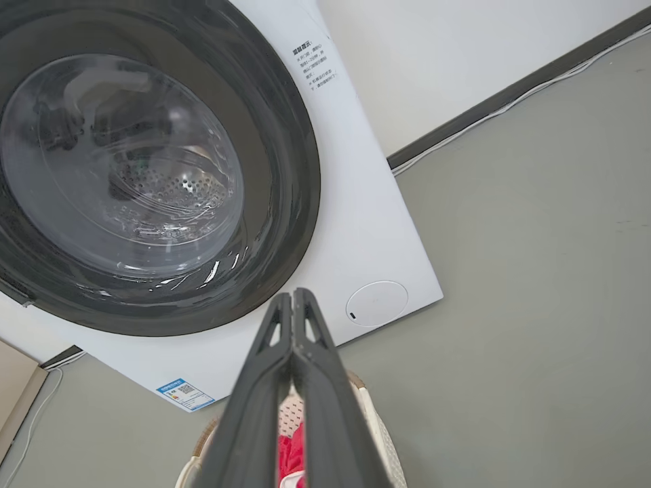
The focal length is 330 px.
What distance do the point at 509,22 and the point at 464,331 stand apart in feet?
2.563

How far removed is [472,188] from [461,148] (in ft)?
0.617

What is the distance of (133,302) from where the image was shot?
1.680ft

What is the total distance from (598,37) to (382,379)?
3.396 feet

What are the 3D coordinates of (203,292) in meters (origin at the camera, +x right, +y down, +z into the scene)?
(-0.197, 0.079, 0.522)

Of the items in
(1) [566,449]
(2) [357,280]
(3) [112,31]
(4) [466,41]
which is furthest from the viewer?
(4) [466,41]

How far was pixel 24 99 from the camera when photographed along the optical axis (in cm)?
34.5

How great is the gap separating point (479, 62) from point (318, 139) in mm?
724

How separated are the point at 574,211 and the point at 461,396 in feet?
1.302

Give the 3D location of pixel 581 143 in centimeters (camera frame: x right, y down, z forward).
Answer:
(53.2, -21.0, 74.6)

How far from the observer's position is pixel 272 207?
451 mm

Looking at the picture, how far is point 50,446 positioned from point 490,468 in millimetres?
1336

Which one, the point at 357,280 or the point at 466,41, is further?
the point at 466,41

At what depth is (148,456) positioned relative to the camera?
29.79 inches

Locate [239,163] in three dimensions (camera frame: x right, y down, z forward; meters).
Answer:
(-0.111, -0.104, 0.422)

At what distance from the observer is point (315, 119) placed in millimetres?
410

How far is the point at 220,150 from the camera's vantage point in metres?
0.434

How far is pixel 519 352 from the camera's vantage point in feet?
1.752

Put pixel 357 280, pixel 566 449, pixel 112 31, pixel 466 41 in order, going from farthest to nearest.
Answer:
pixel 466 41
pixel 357 280
pixel 566 449
pixel 112 31

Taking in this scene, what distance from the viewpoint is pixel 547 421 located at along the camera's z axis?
18.08 inches

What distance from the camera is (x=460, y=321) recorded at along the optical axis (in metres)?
0.614

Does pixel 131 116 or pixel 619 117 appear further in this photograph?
pixel 619 117

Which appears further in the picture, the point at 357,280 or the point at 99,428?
the point at 99,428
